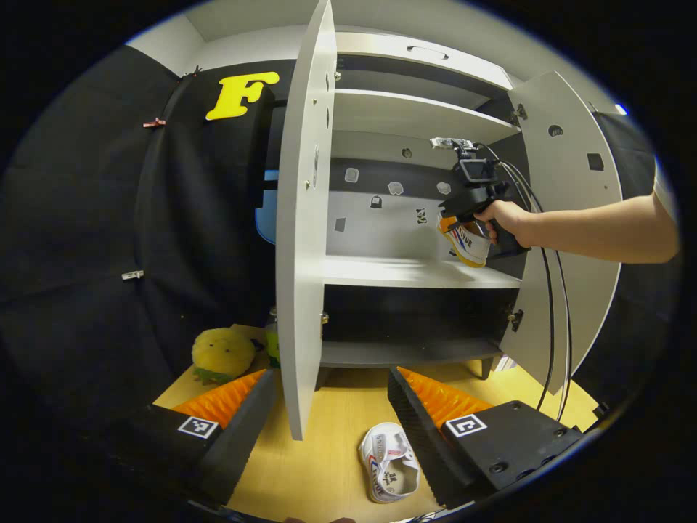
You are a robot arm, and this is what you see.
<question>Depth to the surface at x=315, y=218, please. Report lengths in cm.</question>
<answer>about 24.7 cm</answer>
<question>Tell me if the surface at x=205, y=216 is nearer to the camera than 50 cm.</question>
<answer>nope</answer>
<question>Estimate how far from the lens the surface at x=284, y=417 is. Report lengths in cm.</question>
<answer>about 36.4 cm</answer>
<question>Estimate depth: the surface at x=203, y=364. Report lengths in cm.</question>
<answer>about 41.9 cm</answer>
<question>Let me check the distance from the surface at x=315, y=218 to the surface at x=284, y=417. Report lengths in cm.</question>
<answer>about 44.4 cm</answer>
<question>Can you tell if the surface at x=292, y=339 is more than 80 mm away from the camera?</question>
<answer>yep</answer>
